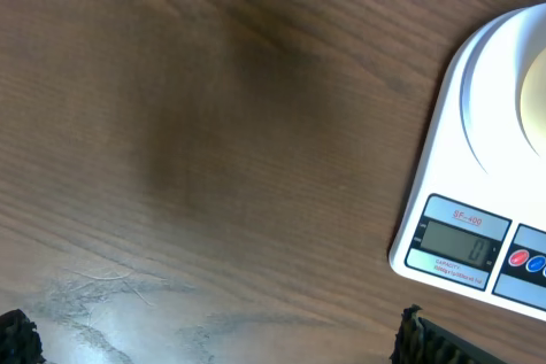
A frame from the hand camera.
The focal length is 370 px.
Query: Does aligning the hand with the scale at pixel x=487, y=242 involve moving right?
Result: yes
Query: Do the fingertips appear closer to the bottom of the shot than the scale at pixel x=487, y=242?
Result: yes
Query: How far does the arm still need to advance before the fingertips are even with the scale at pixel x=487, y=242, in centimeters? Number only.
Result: 15.6
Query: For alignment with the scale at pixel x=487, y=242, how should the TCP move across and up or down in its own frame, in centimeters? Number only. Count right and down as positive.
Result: (19.3, 6.7)
